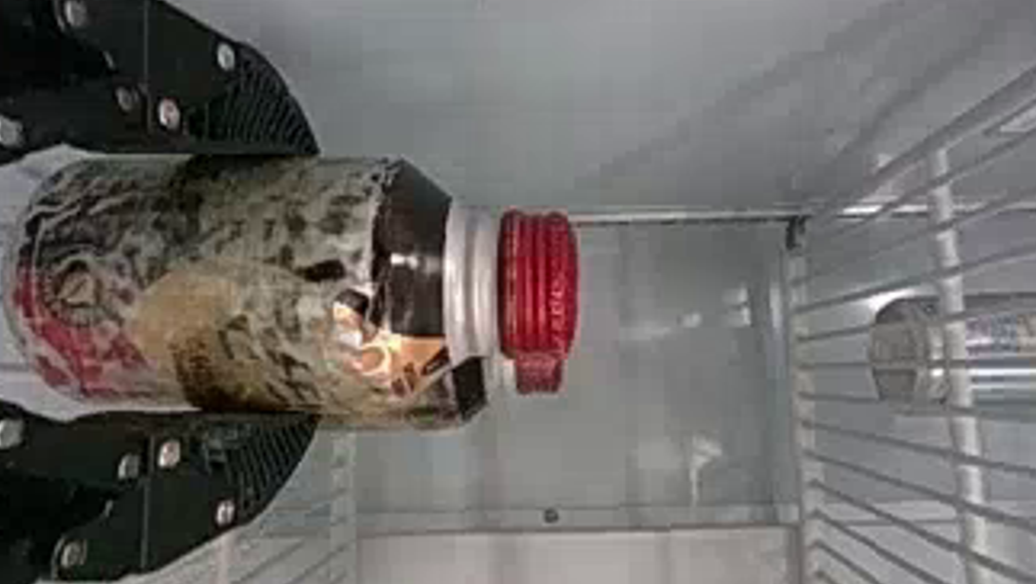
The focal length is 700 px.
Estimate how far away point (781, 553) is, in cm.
41.6
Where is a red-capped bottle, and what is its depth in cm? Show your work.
Pixel: (232, 283)
Edge pixels: (291, 158), (291, 409)
Apparent size = 409 - 158 = 251 px
True size ≈ 5.7 cm
Distance = focal length · true size / apparent size = 700 · 5.7 / 251 = 15.9 cm
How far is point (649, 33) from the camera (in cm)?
20.0
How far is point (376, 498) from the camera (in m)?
0.443
